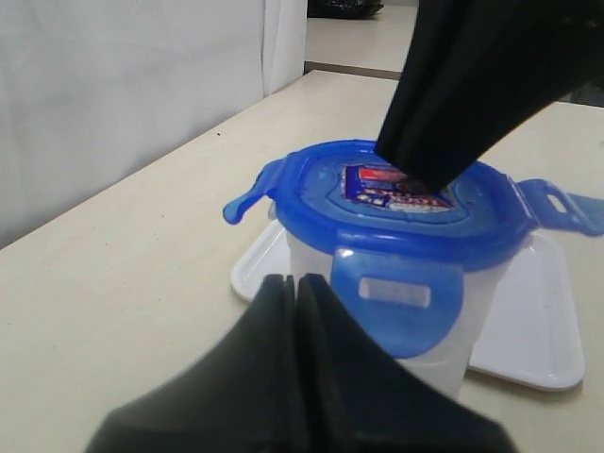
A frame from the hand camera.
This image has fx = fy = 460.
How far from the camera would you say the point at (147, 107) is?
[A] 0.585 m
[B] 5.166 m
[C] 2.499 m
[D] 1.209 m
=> A
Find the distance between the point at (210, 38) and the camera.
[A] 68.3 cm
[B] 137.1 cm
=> A
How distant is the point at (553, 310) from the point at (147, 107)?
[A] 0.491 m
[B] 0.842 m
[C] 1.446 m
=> A
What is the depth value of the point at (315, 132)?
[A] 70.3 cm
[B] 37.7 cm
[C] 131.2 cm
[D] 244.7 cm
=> A
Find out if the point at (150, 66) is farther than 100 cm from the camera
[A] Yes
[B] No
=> B
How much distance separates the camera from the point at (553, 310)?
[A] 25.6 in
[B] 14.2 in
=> B
